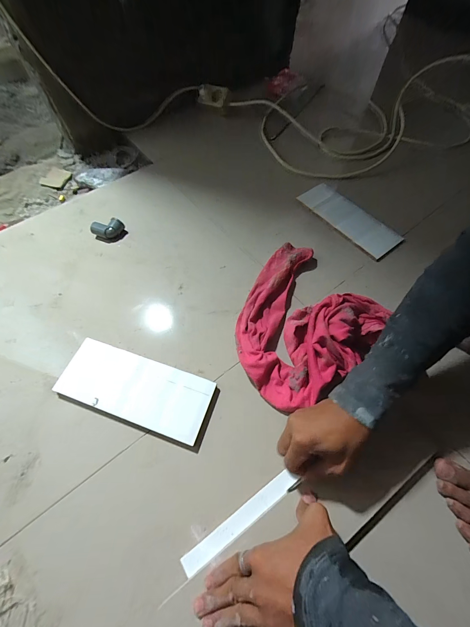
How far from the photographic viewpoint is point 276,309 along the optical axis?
19.66 inches

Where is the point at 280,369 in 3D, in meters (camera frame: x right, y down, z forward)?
(0.078, 0.095, 0.447)

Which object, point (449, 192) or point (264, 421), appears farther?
point (449, 192)

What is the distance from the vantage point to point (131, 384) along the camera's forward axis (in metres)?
0.425

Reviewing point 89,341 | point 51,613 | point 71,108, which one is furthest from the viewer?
point 71,108

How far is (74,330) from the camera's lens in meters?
0.483

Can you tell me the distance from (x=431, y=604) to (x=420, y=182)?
0.909m

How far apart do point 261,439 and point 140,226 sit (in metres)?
0.513

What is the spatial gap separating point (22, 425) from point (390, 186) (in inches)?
37.46

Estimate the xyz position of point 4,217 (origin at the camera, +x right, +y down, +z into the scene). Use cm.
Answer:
(-60.4, -25.0, 68.2)

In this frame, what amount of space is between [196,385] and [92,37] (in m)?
0.814

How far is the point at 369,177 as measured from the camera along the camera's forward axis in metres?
0.679

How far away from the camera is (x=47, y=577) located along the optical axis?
13.01 inches

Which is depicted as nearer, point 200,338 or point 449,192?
point 200,338

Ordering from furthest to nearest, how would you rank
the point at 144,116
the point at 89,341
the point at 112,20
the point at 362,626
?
the point at 144,116 > the point at 112,20 > the point at 89,341 > the point at 362,626

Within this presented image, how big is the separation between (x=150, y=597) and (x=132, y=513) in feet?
0.299

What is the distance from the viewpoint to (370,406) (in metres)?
0.310

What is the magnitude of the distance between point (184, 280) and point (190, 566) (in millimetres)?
441

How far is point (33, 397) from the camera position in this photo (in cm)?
42.4

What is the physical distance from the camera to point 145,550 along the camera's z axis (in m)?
0.346

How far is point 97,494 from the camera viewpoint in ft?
1.221

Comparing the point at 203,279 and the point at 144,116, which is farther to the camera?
the point at 144,116

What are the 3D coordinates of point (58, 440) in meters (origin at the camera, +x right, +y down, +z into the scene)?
(-0.272, 0.196, 0.402)
